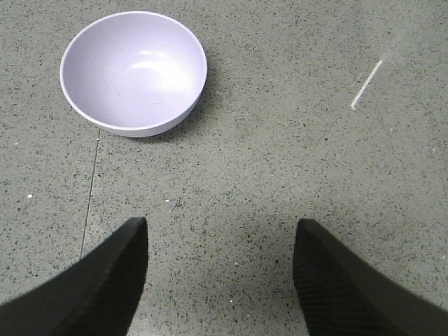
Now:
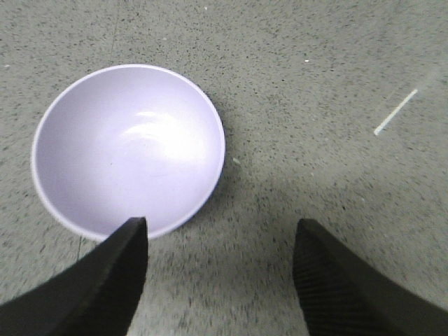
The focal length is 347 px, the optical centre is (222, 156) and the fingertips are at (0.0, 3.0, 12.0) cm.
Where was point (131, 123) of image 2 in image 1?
[137, 60]
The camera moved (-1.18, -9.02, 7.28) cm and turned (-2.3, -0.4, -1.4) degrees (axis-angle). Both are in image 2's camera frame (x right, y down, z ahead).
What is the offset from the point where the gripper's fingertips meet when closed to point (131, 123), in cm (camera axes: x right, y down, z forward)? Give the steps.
Match in image 1: (137, 60)
Lens distortion: small
Without the rotation = (137, 60) rotated by (2.3, 0.4, 1.4) degrees = (141, 43)
Shift in y = 43 − 123 = -80 px
Pixels from centre = 43 − 156 = -113 px
Depth = (focal length × move down − pixels from centre × move ahead) / shift = (347 × (-9.02) − (-113) × 7.28) / (-80) = (-3129.94 − (-822.64)) / (-80) = -2307.3 / (-80) = 28.8 cm
Right of the camera = (x − centre x) × depth / focal length = (131 − 222) × 28.8 / 347 = -7.6 cm
Down from the camera = (y − centre y) × depth / focal length = (123 − 156) × 28.8 / 347 = -2.7 cm
From the fingertips = (right, down, depth) − fingertips = (-7.6, -2.7, 28.8) − (0.0, 3.0, 12.0) = (-7.6, -5.7, 16.8) cm
Would closing now pinch that exact spot? no
